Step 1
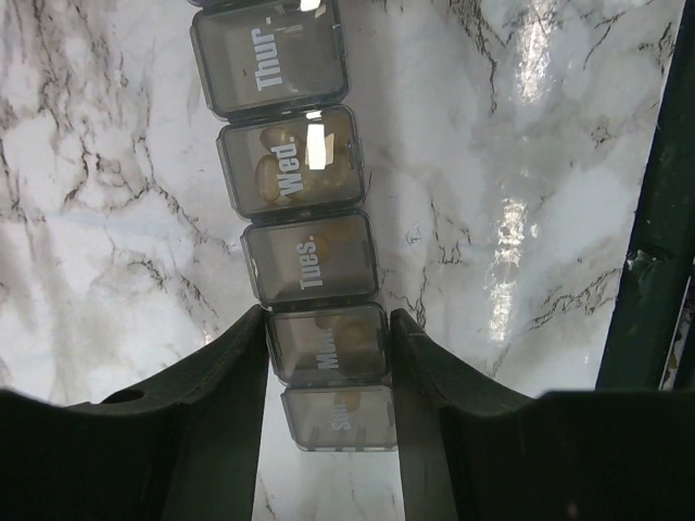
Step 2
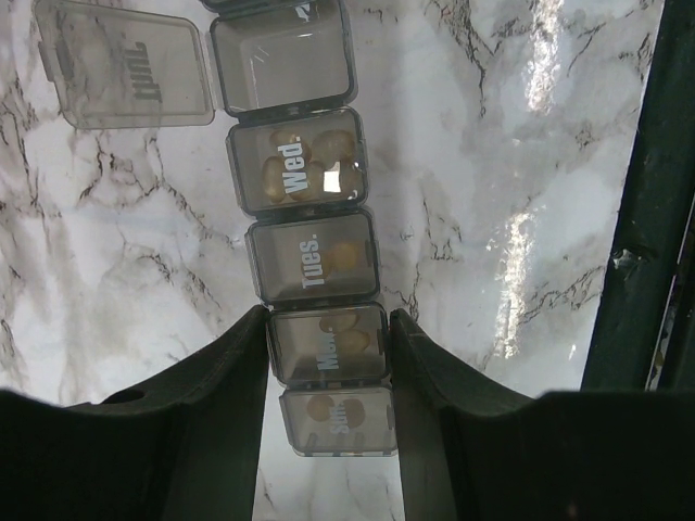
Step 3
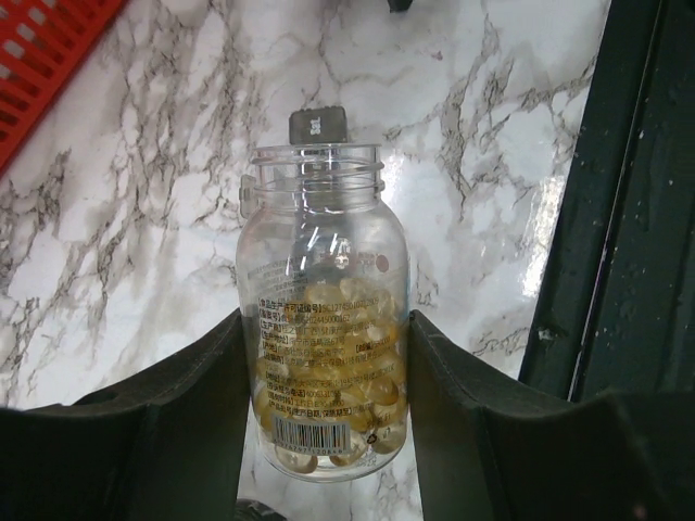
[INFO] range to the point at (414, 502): 26.1 cm.
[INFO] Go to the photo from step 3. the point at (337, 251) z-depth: 10.6 cm.
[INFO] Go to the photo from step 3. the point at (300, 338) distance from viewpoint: 11.0 cm.
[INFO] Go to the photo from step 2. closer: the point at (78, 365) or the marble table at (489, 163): The marble table at (489, 163).
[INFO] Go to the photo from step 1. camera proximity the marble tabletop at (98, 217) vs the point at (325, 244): The point at (325, 244).
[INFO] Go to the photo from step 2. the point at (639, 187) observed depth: 18.3 cm.
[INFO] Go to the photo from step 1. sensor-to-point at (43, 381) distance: 22.0 cm.
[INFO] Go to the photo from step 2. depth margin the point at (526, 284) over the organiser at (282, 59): 7.4 cm.
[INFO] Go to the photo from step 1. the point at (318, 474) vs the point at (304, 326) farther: The point at (318, 474).
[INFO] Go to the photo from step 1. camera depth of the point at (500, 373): 18.8 cm.
